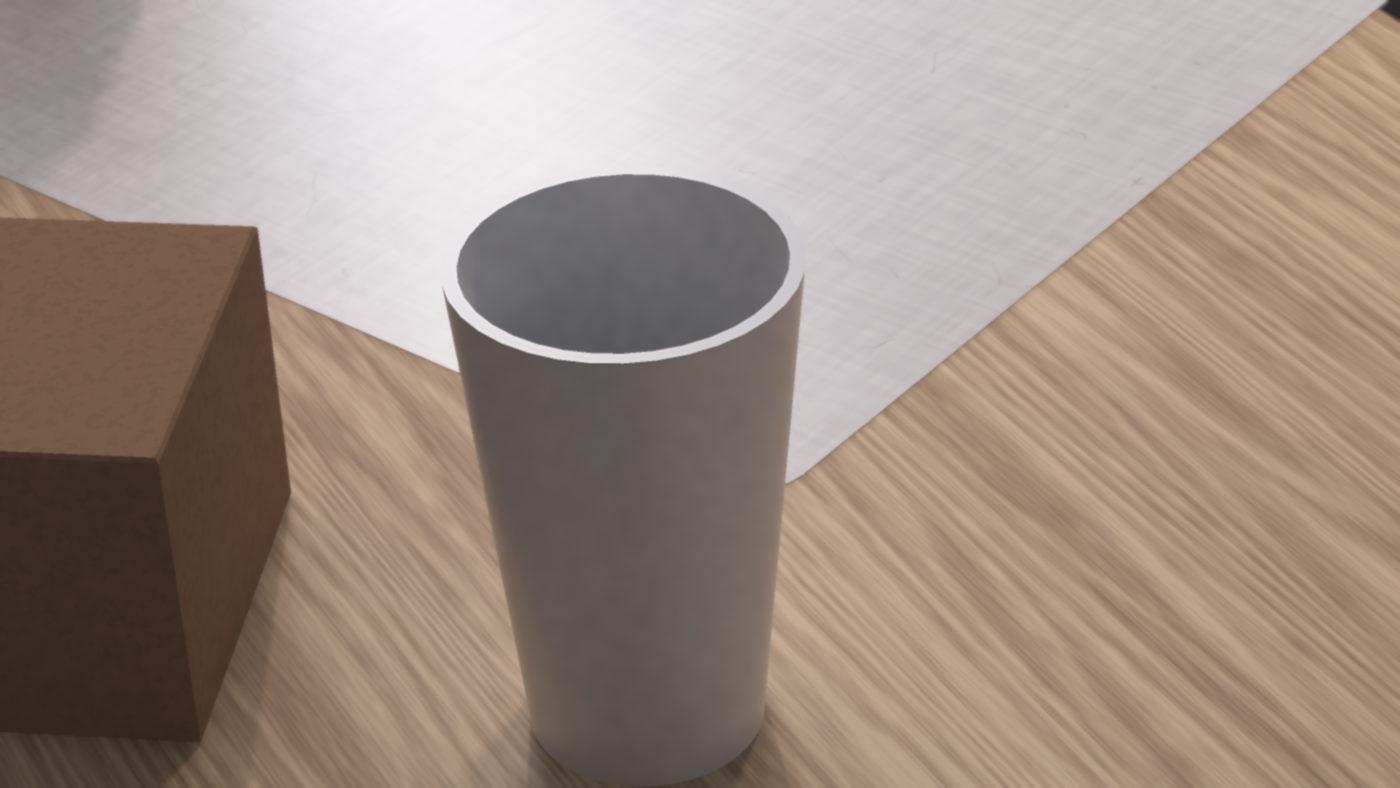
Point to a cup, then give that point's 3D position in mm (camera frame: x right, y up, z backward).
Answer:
(633, 453), at (-12, -11, -624)

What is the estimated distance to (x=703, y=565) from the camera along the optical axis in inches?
25.45

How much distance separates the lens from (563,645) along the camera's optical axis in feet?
2.169

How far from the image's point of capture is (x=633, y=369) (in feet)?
2.006

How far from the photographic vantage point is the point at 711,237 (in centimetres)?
66.5

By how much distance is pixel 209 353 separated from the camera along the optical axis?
0.690 meters

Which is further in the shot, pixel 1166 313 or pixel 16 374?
pixel 1166 313

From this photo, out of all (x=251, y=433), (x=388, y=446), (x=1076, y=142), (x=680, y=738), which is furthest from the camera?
(x=1076, y=142)

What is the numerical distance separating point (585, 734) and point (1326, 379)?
21.4 centimetres

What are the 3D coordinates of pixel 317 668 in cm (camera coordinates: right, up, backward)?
(-8.0, -5.7, -71.5)

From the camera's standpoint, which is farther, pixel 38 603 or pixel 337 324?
pixel 337 324

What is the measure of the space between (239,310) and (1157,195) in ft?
0.845

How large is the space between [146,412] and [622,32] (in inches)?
11.79

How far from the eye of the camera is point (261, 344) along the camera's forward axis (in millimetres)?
732

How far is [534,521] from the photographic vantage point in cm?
64.3

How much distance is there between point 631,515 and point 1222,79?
1.071ft

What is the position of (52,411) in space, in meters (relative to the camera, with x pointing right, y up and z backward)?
(-0.127, -0.003, -0.670)

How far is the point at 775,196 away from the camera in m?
0.863
